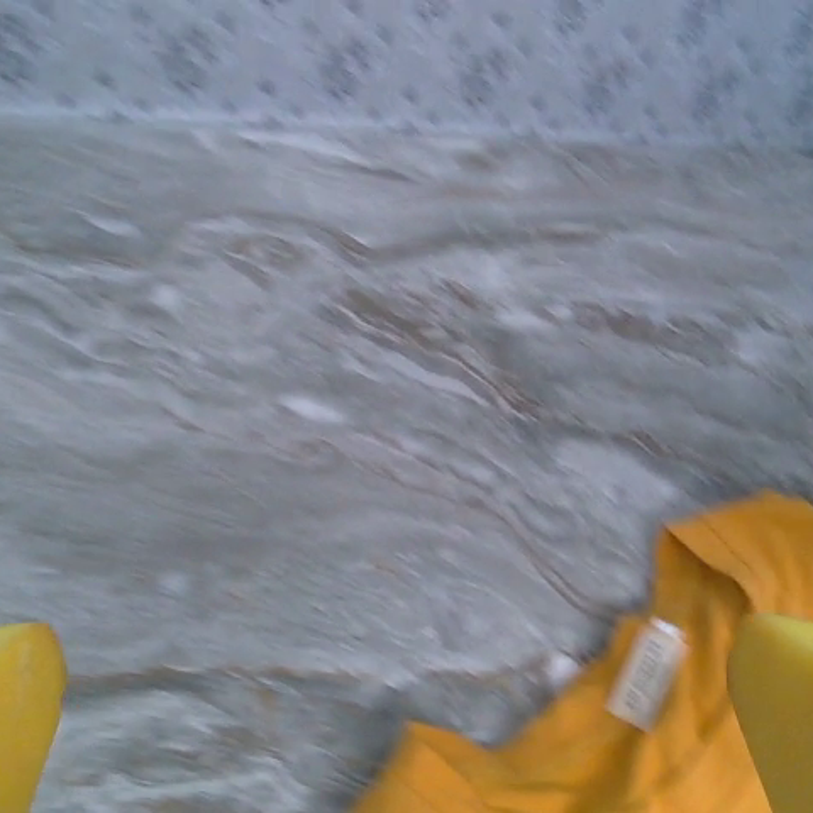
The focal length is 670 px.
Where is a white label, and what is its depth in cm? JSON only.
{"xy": [649, 673], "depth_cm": 27.2}
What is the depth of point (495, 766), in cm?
25.7
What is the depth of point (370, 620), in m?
0.29
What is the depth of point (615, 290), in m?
0.46
